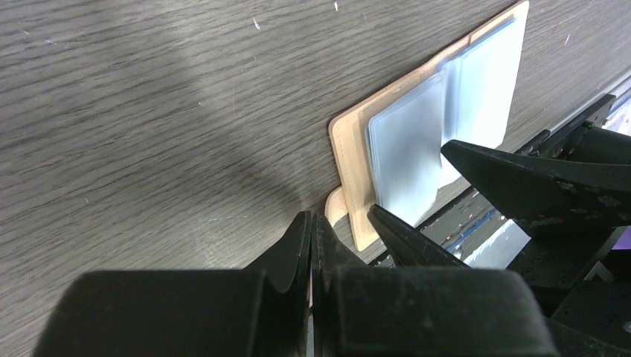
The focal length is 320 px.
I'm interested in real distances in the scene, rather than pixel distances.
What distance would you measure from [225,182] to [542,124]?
0.34 metres

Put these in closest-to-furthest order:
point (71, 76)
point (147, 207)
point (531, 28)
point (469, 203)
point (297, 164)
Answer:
1. point (71, 76)
2. point (147, 207)
3. point (297, 164)
4. point (531, 28)
5. point (469, 203)

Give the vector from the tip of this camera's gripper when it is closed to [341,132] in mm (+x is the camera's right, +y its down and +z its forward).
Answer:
(15, -41, 2)

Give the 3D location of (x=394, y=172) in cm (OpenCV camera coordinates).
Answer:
(4.6, -0.4, 18.5)

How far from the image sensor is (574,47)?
28.2 cm

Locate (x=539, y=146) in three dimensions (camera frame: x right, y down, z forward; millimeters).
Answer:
(239, -35, 339)

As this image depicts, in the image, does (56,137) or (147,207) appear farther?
(147,207)

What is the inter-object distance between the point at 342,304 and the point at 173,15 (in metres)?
0.10

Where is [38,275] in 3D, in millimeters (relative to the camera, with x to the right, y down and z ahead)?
(-90, 31, 103)

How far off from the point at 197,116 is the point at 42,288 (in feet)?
0.25

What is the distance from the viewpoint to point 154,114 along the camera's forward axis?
102 mm

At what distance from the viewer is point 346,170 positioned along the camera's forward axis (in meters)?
0.17

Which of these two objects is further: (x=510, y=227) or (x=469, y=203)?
(x=510, y=227)

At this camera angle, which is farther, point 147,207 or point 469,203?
point 469,203

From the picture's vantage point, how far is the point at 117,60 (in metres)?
0.09

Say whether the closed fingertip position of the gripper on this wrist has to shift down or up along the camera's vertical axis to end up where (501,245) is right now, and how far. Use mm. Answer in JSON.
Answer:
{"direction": "down", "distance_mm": 69}

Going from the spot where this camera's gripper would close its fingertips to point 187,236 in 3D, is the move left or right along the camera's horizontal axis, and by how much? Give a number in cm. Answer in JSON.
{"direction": "left", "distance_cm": 4.9}

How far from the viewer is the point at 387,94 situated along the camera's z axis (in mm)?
158

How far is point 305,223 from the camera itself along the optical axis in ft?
0.41

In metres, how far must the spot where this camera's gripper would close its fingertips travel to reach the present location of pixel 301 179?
0.02

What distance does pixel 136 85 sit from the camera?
0.10m

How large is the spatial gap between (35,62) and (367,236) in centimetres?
17.6

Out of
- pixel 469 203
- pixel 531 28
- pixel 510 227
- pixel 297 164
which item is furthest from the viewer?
pixel 510 227

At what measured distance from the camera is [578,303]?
0.436ft

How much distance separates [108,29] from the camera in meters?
0.09

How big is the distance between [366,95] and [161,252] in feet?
0.37

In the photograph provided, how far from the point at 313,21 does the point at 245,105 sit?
41 millimetres
